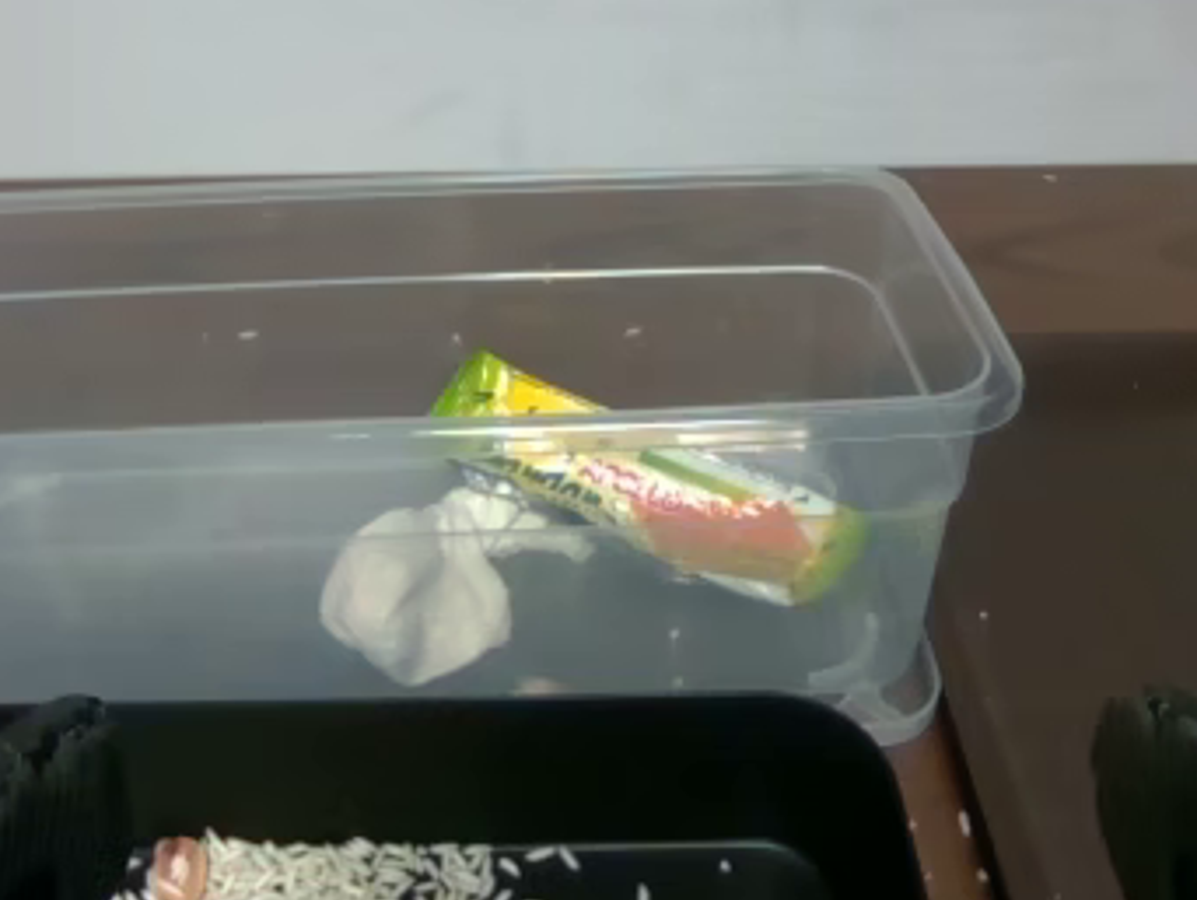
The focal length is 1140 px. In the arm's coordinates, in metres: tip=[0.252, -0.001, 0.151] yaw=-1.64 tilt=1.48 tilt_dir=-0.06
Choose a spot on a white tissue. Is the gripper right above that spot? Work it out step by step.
White tissue: pixel (425, 590)
Where the gripper would land: below the picture
Gap right in the picture ≈ -0.043 m
Gap up in the picture ≈ 0.136 m
Picture right, in the arm's axes = (cos(yaw), sin(yaw)) = (cos(-1.64), sin(-1.64)) = (-0.069, -0.998)
Picture up, in the arm's axes = (-sin(yaw), cos(yaw)) = (0.998, -0.069)
Move = gap right × picture right + gap up × picture up = -0.043 × (-0.069, -0.998) + 0.136 × (0.998, -0.069) = (0.139, 0.034) m
New position = tip + move = (0.252, -0.001) + (0.139, 0.034) = (0.391, 0.033) m
Distance to move = √(0.139² + 0.034²) = 0.143 m
Lined up (within 0.02 m)? 0.143 ≥ 0.02, so no
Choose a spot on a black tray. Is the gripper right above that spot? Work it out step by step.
Black tray: pixel (495, 733)
Where the gripper would land: below the picture
Gap right in the picture ≈ -0.025 m
Gap up in the picture ≈ 0.114 m
Picture right, in the arm's axes = (cos(yaw), sin(yaw)) = (cos(-1.64), sin(-1.64)) = (-0.069, -0.998)
Picture up, in the arm's axes = (-sin(yaw), cos(yaw)) = (0.998, -0.069)
Move = gap right × picture right + gap up × picture up = -0.025 × (-0.069, -0.998) + 0.114 × (0.998, -0.069) = (0.115, 0.017) m
New position = tip + move = (0.252, -0.001) + (0.115, 0.017) = (0.367, 0.016) m
Distance to move = √(0.115² + 0.017²) = 0.116 m
Lined up (within 0.02 m)? 0.116 ≥ 0.02, so no
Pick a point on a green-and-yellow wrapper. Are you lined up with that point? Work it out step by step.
Green-and-yellow wrapper: pixel (652, 488)
Where the gripper would land: below the picture
Gap right in the picture ≈ 0.011 m
Gap up in the picture ≈ 0.135 m
Picture right, in the arm's axes = (cos(yaw), sin(yaw)) = (cos(-1.64), sin(-1.64)) = (-0.069, -0.998)
Picture up, in the arm's axes = (-sin(yaw), cos(yaw)) = (0.998, -0.069)
Move = gap right × picture right + gap up × picture up = 0.011 × (-0.069, -0.998) + 0.135 × (0.998, -0.069) = (0.134, -0.020) m
New position = tip + move = (0.252, -0.001) + (0.134, -0.020) = (0.386, -0.021) m
Distance to move = √(0.134² + (-0.020)²) = 0.135 m
Lined up (within 0.02 m)? 0.135 ≥ 0.02, so no
